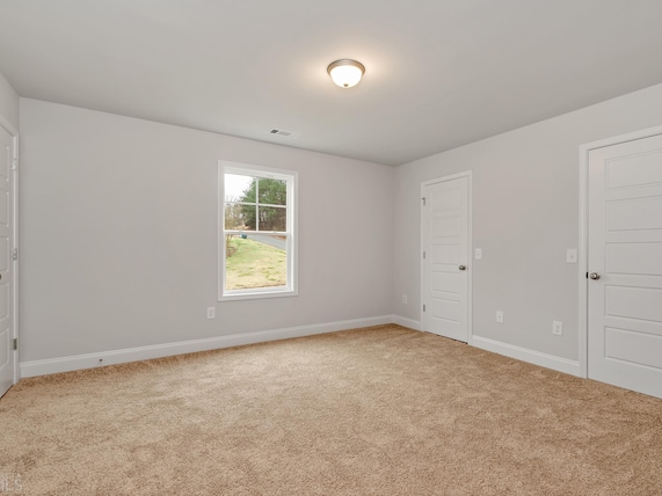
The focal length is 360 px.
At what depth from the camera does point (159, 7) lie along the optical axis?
2.04 m

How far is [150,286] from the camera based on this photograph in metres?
3.85

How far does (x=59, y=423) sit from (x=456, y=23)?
142 inches

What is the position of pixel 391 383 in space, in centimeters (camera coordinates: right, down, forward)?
(54, 119, 314)

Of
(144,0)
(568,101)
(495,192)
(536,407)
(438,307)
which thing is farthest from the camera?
(438,307)

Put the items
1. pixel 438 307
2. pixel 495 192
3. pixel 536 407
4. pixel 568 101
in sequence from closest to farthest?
pixel 536 407 < pixel 568 101 < pixel 495 192 < pixel 438 307

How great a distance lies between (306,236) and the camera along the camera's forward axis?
4.88m

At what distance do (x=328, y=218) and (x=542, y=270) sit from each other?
107 inches

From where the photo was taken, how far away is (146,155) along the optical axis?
384 cm

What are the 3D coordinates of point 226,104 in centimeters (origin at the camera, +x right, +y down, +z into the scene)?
(-97, -134, 338)

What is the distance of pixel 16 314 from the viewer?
3.22m

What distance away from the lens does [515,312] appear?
3849mm

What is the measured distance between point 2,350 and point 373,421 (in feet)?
9.73

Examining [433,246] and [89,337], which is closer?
[89,337]

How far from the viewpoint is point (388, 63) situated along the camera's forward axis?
257 centimetres

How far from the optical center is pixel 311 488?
176 cm

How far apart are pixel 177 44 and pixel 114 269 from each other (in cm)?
234

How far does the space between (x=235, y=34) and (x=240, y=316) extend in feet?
10.1

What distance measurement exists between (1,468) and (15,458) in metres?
0.10

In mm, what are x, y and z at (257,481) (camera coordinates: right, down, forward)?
(-367, 1183, 1821)

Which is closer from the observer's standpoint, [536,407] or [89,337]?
[536,407]

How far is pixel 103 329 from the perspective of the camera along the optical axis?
362cm

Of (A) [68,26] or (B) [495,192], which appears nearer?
(A) [68,26]
